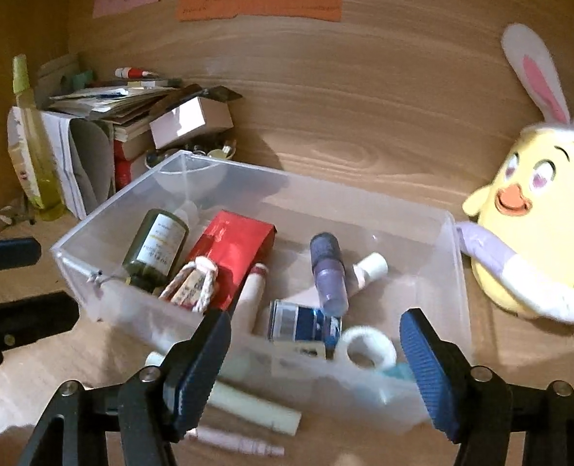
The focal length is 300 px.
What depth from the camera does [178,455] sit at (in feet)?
0.443

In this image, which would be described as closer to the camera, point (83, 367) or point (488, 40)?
point (83, 367)

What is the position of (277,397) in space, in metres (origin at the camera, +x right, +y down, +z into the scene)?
(-0.008, 0.101, 0.165)

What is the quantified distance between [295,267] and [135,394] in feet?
0.694

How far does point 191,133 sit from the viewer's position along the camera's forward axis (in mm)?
303

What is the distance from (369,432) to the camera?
0.152 m

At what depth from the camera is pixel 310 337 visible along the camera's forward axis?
7.52 inches

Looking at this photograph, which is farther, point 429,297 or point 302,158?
point 302,158

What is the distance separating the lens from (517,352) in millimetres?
188

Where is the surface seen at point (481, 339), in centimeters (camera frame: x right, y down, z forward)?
(16.3, 9.1, 20.3)

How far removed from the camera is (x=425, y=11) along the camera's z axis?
215mm

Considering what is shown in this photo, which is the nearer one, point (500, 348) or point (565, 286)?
point (565, 286)

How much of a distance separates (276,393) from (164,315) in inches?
3.14

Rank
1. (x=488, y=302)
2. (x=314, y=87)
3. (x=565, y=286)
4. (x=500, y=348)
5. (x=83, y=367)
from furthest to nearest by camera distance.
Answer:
(x=314, y=87) → (x=488, y=302) → (x=500, y=348) → (x=83, y=367) → (x=565, y=286)

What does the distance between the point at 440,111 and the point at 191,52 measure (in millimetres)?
306

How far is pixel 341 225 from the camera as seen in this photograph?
0.259m

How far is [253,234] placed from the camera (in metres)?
0.257

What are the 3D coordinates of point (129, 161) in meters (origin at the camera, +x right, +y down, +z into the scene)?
(-0.187, -0.084, 0.313)

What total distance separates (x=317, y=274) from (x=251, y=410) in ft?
0.357

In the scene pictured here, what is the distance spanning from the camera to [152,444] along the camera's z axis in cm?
4.8

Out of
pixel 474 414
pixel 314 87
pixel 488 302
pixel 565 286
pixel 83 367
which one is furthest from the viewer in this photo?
pixel 314 87

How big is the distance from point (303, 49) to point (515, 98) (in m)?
0.236

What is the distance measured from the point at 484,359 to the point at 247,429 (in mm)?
187
